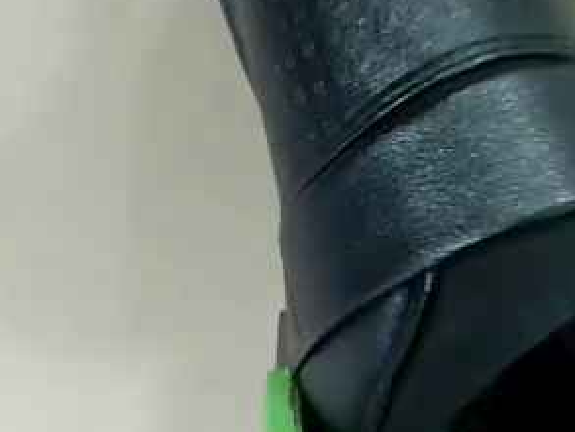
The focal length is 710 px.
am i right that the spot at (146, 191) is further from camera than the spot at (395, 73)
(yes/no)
yes
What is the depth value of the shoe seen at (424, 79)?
The depth of the shoe seen at (424, 79) is 10.2 cm.
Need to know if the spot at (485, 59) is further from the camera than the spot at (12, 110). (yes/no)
no
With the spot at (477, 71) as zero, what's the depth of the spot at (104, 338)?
The difference in camera distance, the spot at (104, 338) minus the spot at (477, 71), is 20.2 cm.
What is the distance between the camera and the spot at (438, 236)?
From where the picture was taken, the spot at (438, 236) is about 9.4 cm away.
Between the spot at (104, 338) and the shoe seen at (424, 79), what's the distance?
The Euclidean distance from the spot at (104, 338) to the shoe seen at (424, 79) measures 23.7 cm.
